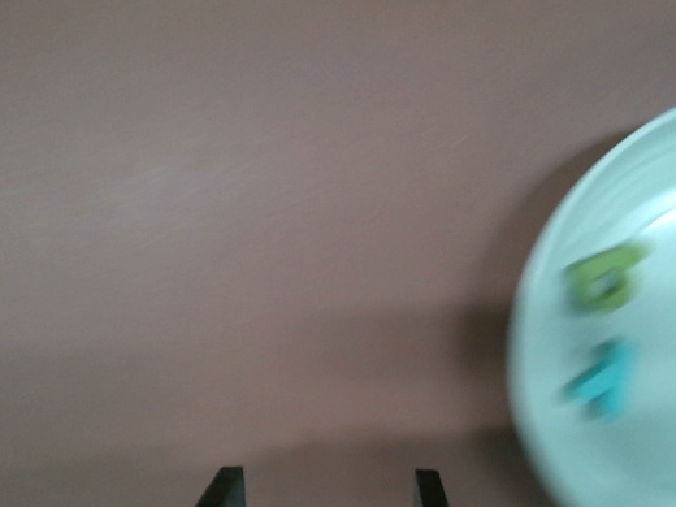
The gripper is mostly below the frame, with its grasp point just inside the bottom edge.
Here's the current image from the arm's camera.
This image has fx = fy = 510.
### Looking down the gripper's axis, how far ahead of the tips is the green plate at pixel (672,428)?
5.7 cm

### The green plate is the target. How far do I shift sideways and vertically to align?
right 14.9 cm, up 0.1 cm

